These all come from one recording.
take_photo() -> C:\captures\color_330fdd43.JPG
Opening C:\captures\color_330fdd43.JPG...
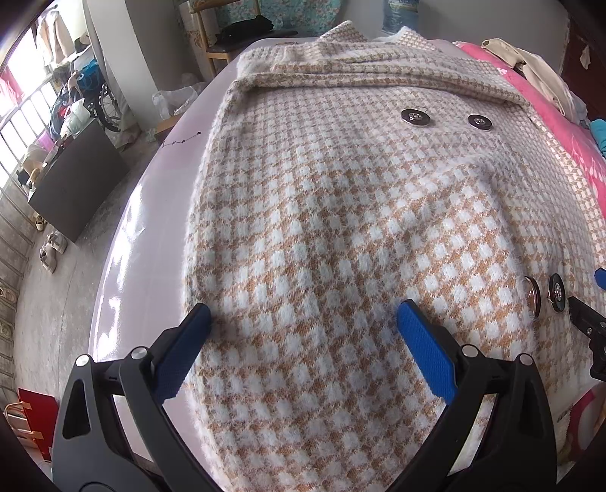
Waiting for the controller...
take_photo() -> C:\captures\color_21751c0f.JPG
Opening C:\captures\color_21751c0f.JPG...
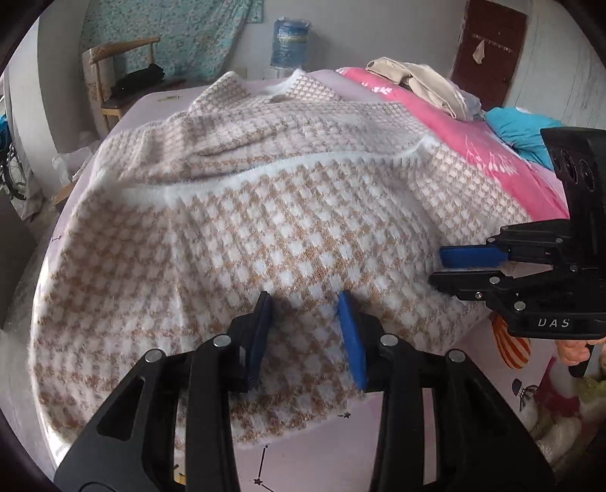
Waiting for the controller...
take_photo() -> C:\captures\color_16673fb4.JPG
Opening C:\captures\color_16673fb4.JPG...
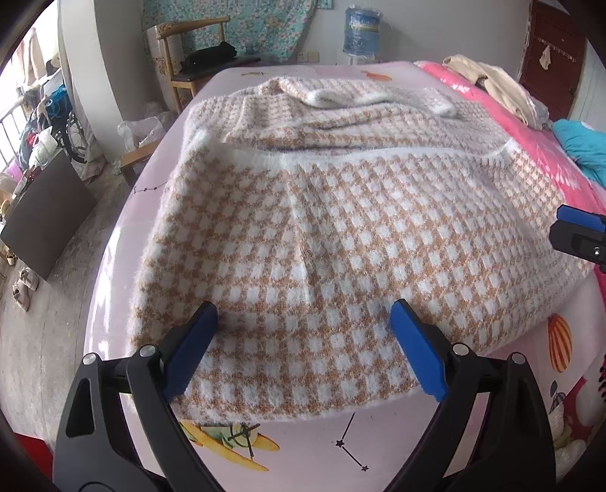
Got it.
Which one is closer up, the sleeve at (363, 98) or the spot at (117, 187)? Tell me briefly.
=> The sleeve at (363, 98), it seems.
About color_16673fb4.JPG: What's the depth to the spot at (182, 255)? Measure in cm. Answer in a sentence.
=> It's roughly 12.0 cm from the lens.
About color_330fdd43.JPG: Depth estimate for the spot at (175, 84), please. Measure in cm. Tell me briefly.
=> 107.4 cm or so.
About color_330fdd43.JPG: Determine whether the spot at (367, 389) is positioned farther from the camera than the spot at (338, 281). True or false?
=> False.
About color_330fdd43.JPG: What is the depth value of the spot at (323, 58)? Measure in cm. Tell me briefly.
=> Close to 22.4 cm.
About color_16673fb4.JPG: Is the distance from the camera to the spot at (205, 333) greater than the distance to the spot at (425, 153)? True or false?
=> False.
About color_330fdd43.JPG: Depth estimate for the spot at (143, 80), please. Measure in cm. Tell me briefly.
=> Depth: 87.9 cm.
